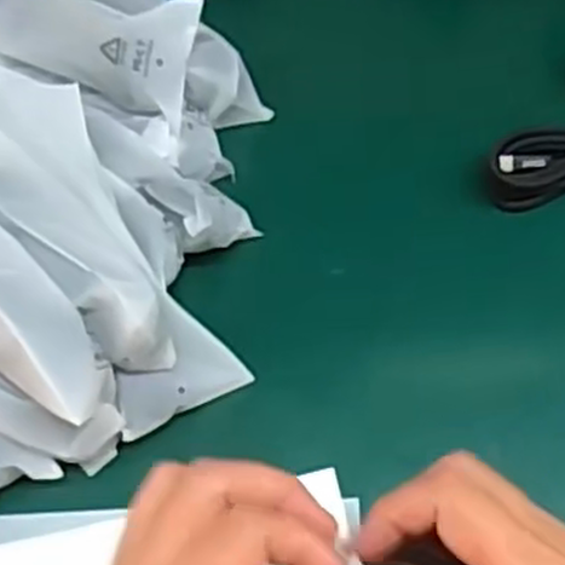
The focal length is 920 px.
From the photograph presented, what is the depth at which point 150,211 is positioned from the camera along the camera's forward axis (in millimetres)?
427

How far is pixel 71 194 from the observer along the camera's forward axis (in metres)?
0.397

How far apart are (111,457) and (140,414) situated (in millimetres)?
29

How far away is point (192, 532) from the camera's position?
280 millimetres

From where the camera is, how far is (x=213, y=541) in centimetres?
27.8

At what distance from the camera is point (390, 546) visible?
29.3cm

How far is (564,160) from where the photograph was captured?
1.445ft

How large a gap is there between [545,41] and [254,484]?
345mm

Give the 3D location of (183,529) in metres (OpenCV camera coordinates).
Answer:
(-0.031, 0.078, 0.283)

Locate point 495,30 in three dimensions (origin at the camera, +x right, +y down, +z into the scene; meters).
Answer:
(0.121, -0.140, 0.537)

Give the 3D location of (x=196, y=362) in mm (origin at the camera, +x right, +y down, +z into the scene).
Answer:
(-38, 36, 405)

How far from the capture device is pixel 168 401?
15.72 inches

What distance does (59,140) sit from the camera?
1.347ft

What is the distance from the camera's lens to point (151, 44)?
1.458 feet

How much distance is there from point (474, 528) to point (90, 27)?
298 mm
